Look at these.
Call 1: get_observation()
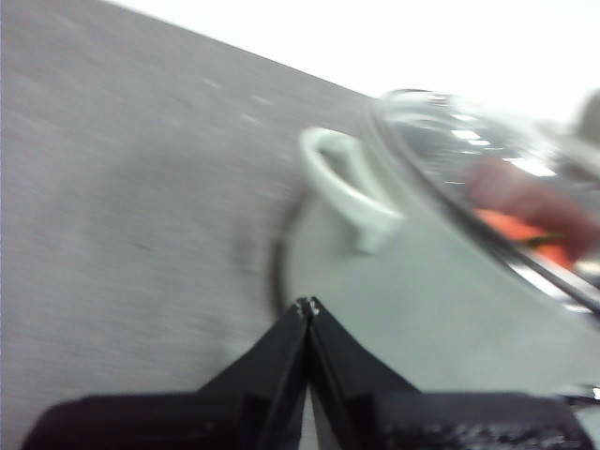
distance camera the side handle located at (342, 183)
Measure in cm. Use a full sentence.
The range from the camera to the side handle located at (342, 183) is 18.8 centimetres.
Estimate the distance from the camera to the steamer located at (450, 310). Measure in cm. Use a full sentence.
Seen from the camera, the steamer located at (450, 310) lies at a depth of 18.0 centimetres.
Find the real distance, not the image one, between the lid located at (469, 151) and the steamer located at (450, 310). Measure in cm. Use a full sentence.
In the real scene, the lid located at (469, 151) and the steamer located at (450, 310) are separated by 20.5 centimetres, point to point.
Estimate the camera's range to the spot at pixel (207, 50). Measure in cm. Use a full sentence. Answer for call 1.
Along the camera's viewing axis, the spot at pixel (207, 50) is 65.1 centimetres out.
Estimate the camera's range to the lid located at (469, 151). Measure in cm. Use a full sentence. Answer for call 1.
The lid located at (469, 151) lies at roughly 34.7 centimetres from the camera.
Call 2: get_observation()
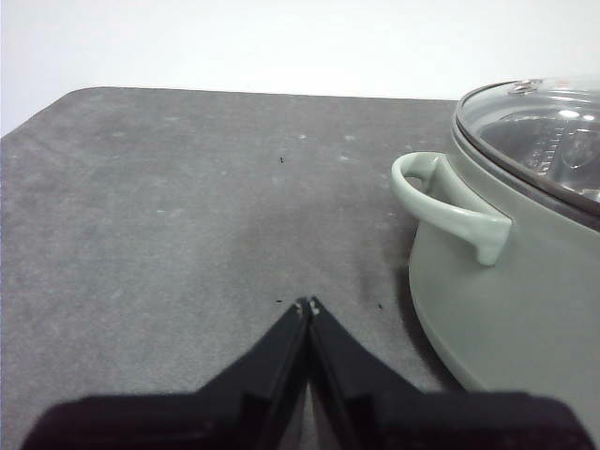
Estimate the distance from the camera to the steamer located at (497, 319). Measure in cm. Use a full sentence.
Relative to the camera, the steamer located at (497, 319) sits at a depth of 19.7 centimetres.
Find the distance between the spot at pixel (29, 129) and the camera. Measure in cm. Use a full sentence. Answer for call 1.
The distance between the lens and the spot at pixel (29, 129) is 33.3 centimetres.
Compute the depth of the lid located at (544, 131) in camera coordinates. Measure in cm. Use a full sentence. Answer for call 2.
Seen from the camera, the lid located at (544, 131) lies at a depth of 30.8 centimetres.
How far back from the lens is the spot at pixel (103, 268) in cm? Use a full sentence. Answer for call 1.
Looking through the camera, the spot at pixel (103, 268) is about 25.9 centimetres away.
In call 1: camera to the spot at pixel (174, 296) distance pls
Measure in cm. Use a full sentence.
The camera is separated from the spot at pixel (174, 296) by 26.4 centimetres.
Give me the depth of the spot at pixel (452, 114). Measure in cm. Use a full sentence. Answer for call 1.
From the lens, the spot at pixel (452, 114) is about 32.8 centimetres away.
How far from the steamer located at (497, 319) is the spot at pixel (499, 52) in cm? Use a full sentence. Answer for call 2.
The segment joining the spot at pixel (499, 52) and the steamer located at (497, 319) has a length of 70.1 centimetres.
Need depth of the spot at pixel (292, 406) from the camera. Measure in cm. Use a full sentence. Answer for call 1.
Relative to the camera, the spot at pixel (292, 406) sits at a depth of 9.9 centimetres.
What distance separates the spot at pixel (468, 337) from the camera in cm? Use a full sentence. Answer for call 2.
Along the camera's viewing axis, the spot at pixel (468, 337) is 21.6 centimetres out.
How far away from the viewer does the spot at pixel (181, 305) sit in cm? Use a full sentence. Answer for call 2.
The camera sees the spot at pixel (181, 305) at a depth of 30.3 centimetres.
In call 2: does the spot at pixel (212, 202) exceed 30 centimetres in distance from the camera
Yep.
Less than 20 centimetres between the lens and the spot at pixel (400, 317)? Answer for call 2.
Nope.
